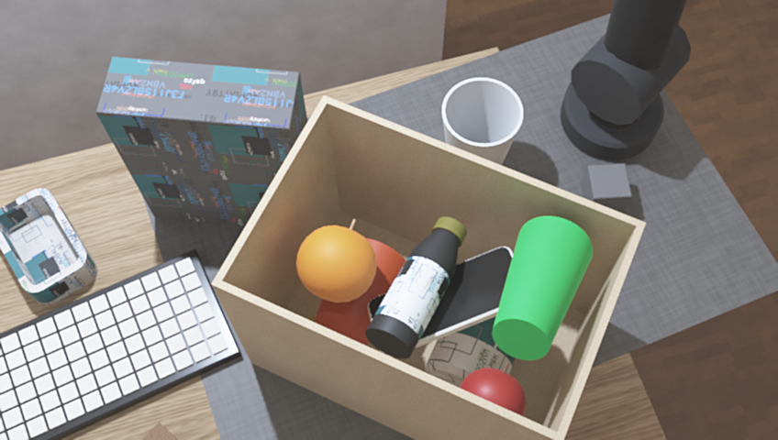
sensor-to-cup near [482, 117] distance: 977 mm.
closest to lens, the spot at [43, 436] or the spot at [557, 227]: The spot at [557, 227].
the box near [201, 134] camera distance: 803 mm.
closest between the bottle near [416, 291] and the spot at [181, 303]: The bottle near [416, 291].
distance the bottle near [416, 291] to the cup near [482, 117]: 297 mm.
